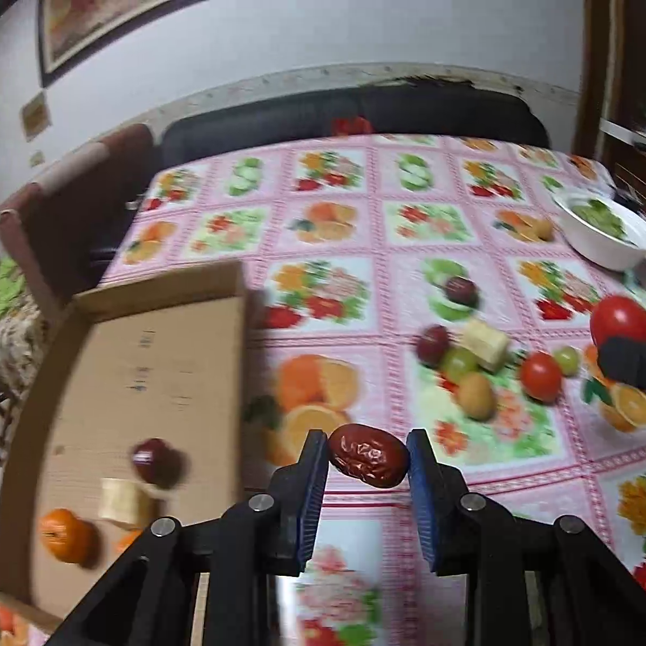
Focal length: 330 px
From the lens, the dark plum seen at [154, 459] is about 16 centimetres away.
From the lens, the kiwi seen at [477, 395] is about 20 centimetres away.
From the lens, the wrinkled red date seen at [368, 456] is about 11 centimetres away.
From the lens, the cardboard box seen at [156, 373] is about 23 centimetres away.
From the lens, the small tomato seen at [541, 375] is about 20 centimetres away.
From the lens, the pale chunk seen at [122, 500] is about 14 centimetres away.
